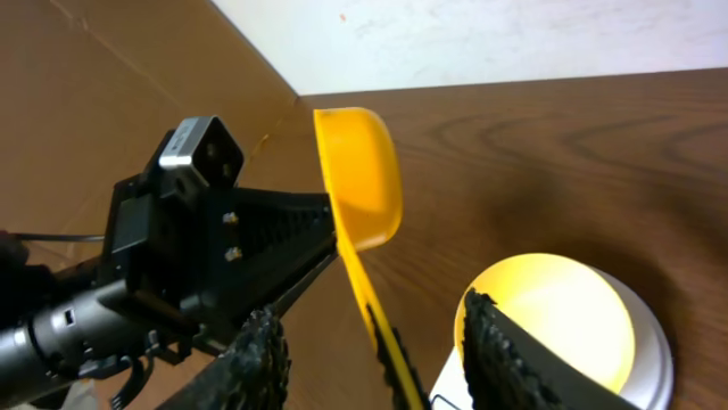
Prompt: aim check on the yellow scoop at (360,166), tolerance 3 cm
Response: yes

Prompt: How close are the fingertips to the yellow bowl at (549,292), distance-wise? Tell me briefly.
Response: About 26.1 cm.

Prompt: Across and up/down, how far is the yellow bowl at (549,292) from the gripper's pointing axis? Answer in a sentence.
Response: It's 15.4 cm right and 12.0 cm down in the gripper's frame.

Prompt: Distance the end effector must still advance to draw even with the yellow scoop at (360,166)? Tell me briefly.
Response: Estimated 8.4 cm.

